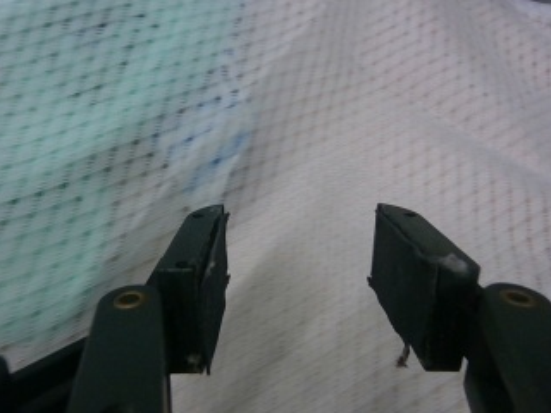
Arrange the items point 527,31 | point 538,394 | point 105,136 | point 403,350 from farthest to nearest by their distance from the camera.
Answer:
point 527,31 > point 105,136 > point 403,350 > point 538,394

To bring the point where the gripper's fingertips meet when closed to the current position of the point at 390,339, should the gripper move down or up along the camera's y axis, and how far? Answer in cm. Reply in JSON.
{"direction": "down", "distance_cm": 3.9}

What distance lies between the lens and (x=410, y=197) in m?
0.154

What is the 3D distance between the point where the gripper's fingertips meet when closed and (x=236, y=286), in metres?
0.039

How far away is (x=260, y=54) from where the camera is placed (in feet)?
0.594

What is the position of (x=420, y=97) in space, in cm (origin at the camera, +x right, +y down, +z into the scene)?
(6.8, -5.1, 17.6)

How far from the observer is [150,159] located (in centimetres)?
15.6

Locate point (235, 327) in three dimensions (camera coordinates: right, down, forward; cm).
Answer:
(-1.4, 4.2, 13.0)

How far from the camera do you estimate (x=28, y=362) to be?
4.84 inches

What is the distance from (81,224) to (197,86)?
3.08 inches

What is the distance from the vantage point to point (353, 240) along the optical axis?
0.145 meters

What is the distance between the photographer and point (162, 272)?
0.073m

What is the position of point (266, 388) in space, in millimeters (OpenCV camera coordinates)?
(-3, 59, 122)

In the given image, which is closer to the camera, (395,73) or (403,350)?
(403,350)

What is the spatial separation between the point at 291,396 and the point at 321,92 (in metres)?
0.128

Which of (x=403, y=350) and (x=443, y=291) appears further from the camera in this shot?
(x=403, y=350)

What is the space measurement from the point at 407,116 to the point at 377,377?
112mm

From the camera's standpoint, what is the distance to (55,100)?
0.543ft

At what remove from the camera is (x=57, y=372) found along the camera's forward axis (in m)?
0.065

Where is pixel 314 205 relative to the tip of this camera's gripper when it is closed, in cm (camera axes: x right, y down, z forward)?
(0.7, -0.8, 3.7)

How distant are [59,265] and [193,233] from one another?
0.080 m

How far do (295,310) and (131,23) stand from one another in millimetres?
153

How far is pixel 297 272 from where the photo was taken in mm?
139

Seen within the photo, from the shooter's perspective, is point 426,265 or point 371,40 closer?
point 426,265

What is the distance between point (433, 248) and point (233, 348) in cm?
7.9

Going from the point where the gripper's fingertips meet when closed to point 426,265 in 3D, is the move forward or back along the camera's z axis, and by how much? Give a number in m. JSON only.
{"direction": "back", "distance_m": 0.040}

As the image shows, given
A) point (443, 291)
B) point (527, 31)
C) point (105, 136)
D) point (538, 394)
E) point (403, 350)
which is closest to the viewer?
point (538, 394)
